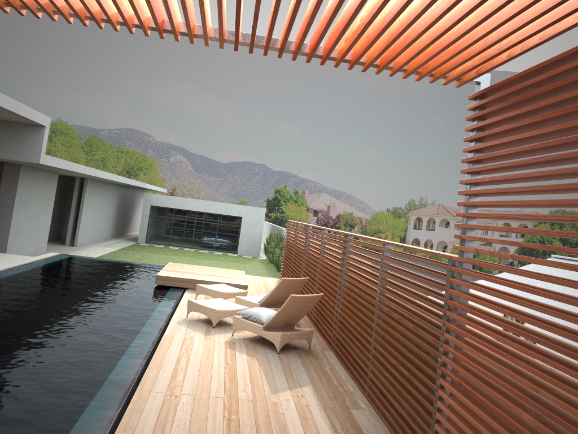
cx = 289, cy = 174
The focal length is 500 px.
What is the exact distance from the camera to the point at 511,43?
9.94 ft

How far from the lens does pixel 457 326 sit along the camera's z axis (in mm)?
3760

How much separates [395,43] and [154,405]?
149 inches

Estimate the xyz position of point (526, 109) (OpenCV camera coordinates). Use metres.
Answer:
(1.51, -0.42, 3.18)

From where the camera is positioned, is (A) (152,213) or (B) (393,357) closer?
(B) (393,357)

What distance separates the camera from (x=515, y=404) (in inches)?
114

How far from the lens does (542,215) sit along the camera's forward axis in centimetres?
287

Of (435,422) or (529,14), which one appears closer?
(529,14)

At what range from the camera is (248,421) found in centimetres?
451

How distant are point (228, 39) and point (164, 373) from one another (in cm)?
375

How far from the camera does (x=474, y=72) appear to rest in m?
3.70

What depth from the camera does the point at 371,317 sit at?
5.71 metres

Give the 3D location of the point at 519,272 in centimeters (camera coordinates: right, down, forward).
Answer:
(139, 58, 301)

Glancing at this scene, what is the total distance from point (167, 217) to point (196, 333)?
836 inches

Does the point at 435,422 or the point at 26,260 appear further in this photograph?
the point at 26,260

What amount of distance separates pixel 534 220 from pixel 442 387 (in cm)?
168

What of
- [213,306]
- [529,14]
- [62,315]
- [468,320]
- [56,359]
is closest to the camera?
[529,14]

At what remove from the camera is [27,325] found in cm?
665

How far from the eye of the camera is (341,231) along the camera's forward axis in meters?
7.71

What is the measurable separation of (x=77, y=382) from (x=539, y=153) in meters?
4.61

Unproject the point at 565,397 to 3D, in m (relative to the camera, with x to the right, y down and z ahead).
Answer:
(1.44, 1.15, 2.59)

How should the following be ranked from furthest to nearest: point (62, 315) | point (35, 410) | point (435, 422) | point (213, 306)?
point (213, 306), point (62, 315), point (35, 410), point (435, 422)

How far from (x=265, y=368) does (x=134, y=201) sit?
28.8 metres
